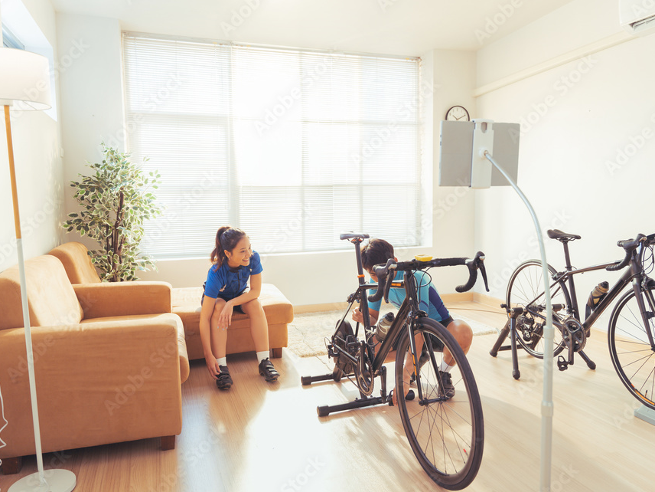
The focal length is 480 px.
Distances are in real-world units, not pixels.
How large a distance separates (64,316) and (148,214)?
5.45ft

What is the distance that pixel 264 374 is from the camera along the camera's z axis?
3.11m

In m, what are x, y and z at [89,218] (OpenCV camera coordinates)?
(-1.89, -0.22, 3.87)

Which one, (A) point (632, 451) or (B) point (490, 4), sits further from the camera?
(B) point (490, 4)

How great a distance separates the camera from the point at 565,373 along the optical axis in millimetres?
3067

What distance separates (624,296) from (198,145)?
3.87 m

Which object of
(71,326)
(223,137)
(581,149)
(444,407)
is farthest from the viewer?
(223,137)

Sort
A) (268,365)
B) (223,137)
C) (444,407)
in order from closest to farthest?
1. (444,407)
2. (268,365)
3. (223,137)

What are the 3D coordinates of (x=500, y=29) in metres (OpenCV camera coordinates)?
(1.69, -2.11, 4.64)

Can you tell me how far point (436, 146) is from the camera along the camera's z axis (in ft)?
17.3

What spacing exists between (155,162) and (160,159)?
0.05 m

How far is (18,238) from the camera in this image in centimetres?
179

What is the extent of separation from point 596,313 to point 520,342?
0.68m

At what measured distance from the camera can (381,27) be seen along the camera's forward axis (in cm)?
456

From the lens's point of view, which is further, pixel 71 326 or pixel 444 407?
pixel 444 407

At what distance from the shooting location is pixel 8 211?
95.7 inches

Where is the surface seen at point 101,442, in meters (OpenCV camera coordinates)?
(-0.97, 0.85, 2.11)

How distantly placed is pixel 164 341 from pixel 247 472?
2.16 feet

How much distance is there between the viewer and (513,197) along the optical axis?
4.82 m

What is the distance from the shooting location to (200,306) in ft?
11.4

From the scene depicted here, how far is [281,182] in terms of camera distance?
506 cm

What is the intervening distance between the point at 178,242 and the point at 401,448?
327 centimetres

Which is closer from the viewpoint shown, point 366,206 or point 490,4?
point 490,4
